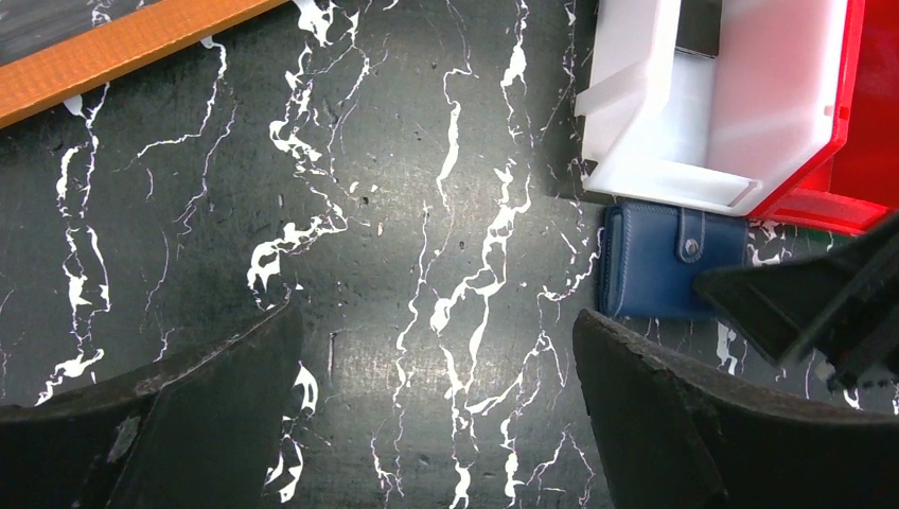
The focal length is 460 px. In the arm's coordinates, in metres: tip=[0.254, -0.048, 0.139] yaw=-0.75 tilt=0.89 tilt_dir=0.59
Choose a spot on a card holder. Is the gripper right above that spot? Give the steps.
Card holder: pixel (651, 266)
Spot straight below the gripper: (379, 286)
Gap right in the image ≈ 0.173 m
Gap up in the image ≈ 0.011 m
Image right, in the arm's axes = (cos(yaw), sin(yaw)) = (cos(-0.75), sin(-0.75)) = (0.732, -0.682)
Image up, in the arm's axes = (-sin(yaw), cos(yaw)) = (0.682, 0.732)
Move = gap right · image right + gap up · image up = 0.173 · (0.732, -0.682) + 0.011 · (0.682, 0.732) = (0.134, -0.110) m
New position = tip + move = (0.254, -0.048) + (0.134, -0.110) = (0.388, -0.158) m
Length of the move = √(0.134² + (-0.110)²) = 0.173 m
Lined up (within 0.02 m)? 0.173 ≥ 0.02, so no
